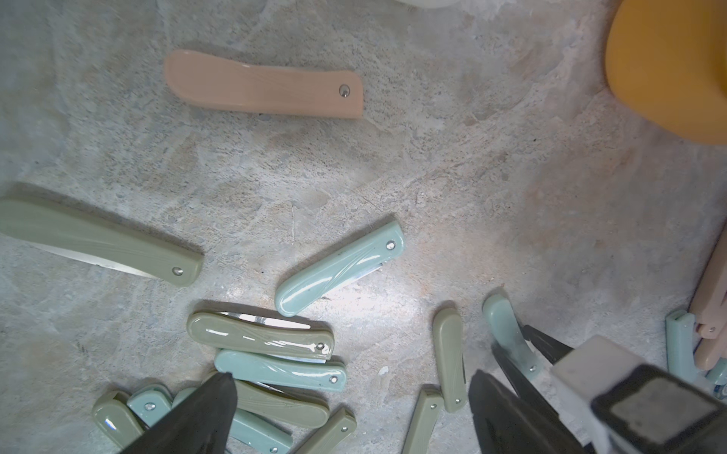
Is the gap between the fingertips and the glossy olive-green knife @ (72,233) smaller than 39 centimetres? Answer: Yes
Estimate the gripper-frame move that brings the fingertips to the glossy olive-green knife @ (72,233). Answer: 15.0 centimetres left, then 2.9 centimetres up, then 5.9 centimetres forward
